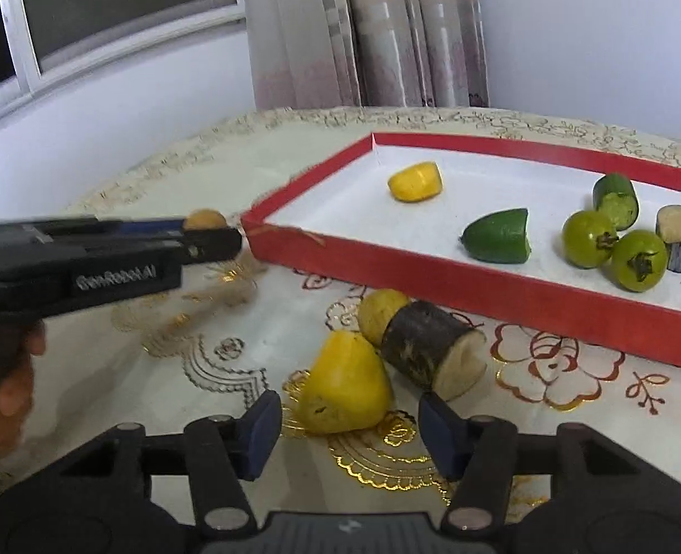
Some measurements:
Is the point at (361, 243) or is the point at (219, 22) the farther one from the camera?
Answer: the point at (219, 22)
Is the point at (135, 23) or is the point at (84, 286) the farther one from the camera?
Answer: the point at (135, 23)
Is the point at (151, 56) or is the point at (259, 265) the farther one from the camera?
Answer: the point at (151, 56)
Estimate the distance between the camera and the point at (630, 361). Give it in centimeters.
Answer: 16.0 cm
